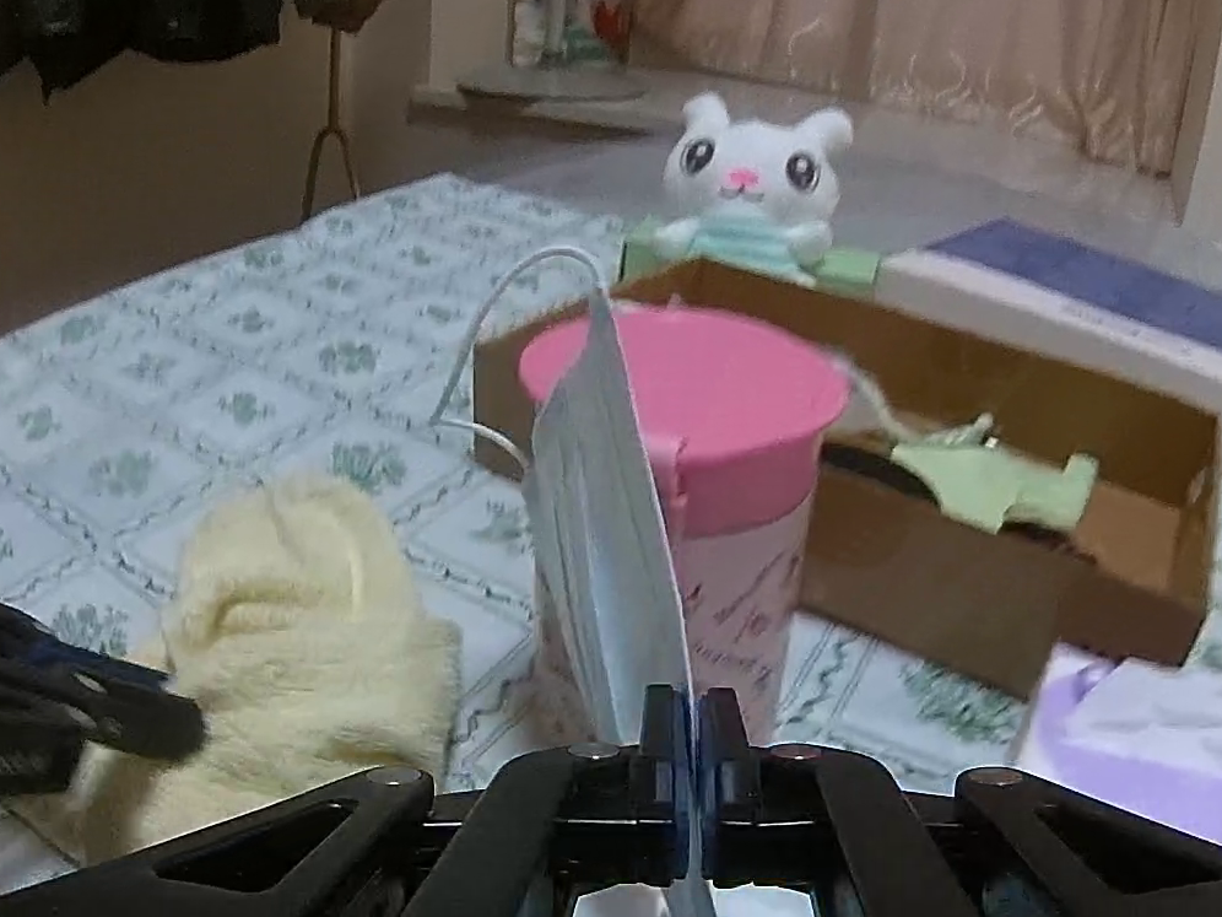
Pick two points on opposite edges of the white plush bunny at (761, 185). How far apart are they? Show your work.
True size ≈ 12.4 cm
Endpoints: (664, 168), (837, 199)
Size in the image = √((837 - 664)² + (199 - 168)²) = 176 px
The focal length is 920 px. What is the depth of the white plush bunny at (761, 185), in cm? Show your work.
Depth = focal length × true size / size in the image = 920 × 12.4 / 176 = 64.8 cm
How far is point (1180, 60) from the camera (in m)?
1.614
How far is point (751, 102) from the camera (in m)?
1.838
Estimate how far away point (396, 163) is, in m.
1.819
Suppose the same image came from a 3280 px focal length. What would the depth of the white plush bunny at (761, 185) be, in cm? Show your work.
Depth = focal length × true size / size in the image = 3280 × 12.4 / 176 = 231.1 cm
